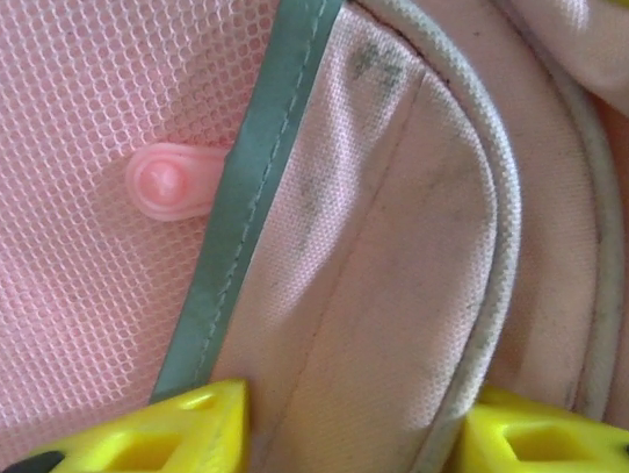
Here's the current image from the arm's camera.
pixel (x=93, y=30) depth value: 8.2 cm.
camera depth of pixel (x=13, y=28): 8.2 cm.
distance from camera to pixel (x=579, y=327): 8.1 cm.
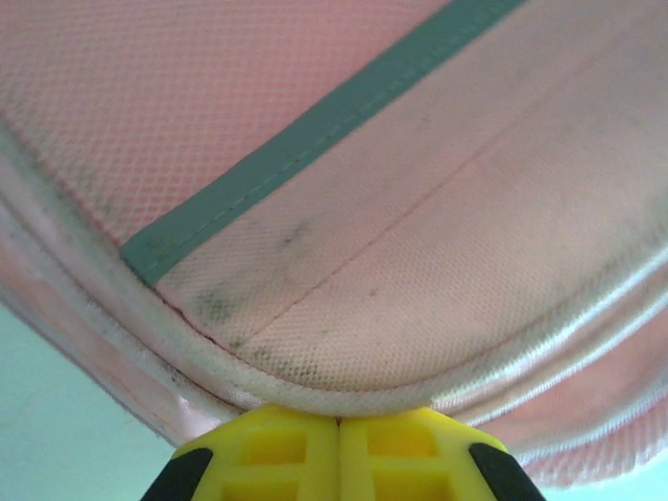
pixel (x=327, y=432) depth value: 6.8 cm.
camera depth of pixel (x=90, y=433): 18.0 cm.
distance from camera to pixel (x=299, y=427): 7.1 cm.
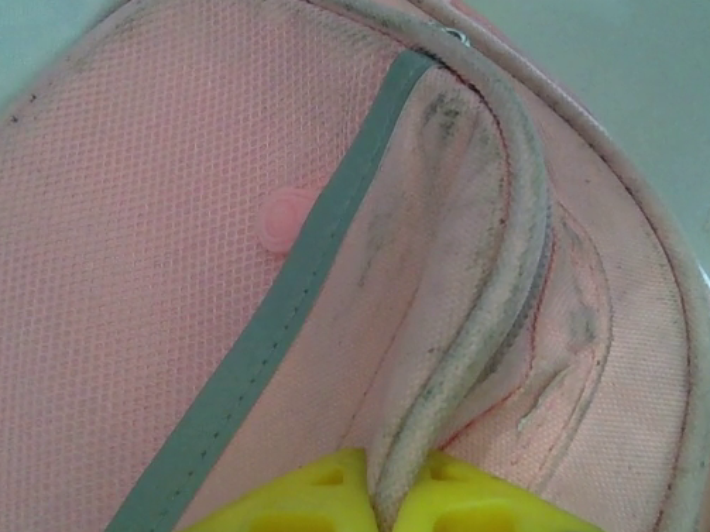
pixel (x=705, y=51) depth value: 27.4 cm.
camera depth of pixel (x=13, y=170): 14.3 cm.
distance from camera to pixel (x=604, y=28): 27.4 cm.
